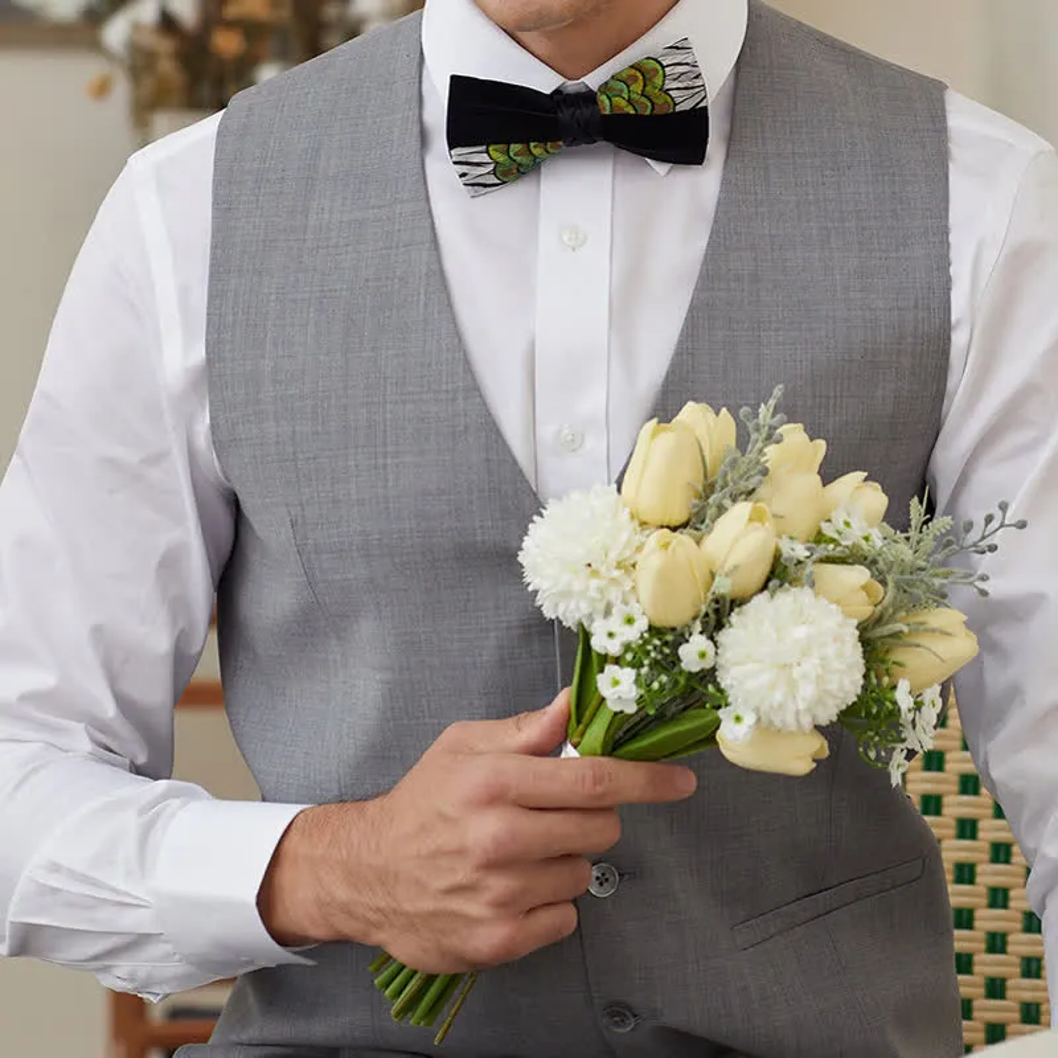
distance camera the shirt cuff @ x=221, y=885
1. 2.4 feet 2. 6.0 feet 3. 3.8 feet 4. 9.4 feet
3.
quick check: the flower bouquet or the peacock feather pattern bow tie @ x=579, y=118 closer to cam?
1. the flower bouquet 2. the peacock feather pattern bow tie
1.
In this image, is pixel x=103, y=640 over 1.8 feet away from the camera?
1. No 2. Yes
2.
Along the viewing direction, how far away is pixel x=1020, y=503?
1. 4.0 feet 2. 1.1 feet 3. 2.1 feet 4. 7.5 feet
1.
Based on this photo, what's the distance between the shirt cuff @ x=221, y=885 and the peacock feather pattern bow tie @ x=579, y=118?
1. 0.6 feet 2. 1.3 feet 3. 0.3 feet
2.
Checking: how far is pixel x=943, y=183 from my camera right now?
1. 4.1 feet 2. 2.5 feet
1.
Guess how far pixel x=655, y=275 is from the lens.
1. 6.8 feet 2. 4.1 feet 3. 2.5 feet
2.
